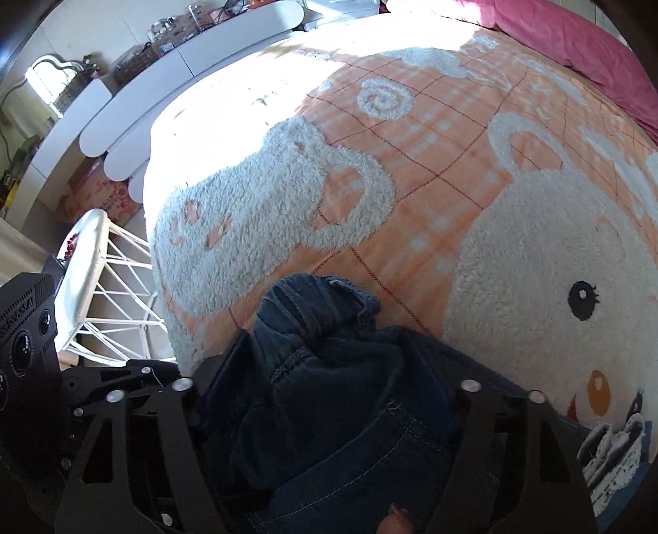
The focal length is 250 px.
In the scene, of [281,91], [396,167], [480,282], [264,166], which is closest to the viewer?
[480,282]

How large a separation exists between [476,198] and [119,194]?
1474 mm

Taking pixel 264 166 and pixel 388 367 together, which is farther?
pixel 264 166

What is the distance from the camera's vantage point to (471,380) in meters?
0.068

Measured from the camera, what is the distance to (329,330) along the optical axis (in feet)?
0.329

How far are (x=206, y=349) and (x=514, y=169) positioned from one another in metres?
0.251

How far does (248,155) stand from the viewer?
201mm

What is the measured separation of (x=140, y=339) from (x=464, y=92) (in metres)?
1.363

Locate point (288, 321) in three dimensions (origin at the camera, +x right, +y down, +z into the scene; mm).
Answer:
(-16, 21, 100)

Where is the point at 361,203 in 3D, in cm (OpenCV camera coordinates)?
(2.1, -4.1, 15.0)

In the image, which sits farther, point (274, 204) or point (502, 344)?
point (274, 204)

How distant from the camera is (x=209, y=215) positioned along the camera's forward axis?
0.184 metres

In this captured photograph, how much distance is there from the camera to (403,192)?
0.488 feet

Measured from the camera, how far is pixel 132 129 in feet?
2.371

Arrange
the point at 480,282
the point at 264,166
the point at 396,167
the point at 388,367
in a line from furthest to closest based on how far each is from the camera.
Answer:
the point at 264,166 → the point at 396,167 → the point at 480,282 → the point at 388,367

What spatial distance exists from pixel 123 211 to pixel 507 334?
155.8 cm

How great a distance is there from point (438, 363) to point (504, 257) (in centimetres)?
8.2

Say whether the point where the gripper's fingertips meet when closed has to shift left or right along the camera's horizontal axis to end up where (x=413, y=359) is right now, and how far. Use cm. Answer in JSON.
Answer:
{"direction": "right", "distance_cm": 3.3}

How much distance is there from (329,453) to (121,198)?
1.468m

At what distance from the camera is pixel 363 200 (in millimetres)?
151

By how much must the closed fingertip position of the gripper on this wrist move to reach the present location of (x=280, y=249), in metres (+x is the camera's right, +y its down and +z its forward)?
(-0.029, -0.049, 0.020)

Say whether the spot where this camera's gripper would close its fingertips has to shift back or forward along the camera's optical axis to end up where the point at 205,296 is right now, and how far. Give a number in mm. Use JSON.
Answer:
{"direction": "forward", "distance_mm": 28}

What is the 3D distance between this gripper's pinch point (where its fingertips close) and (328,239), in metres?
0.056

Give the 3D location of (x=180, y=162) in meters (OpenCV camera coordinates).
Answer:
(-0.173, -0.128, 0.241)

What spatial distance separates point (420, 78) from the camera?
0.203 meters

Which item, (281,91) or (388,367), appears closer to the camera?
(388,367)

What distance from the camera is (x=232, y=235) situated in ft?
0.546
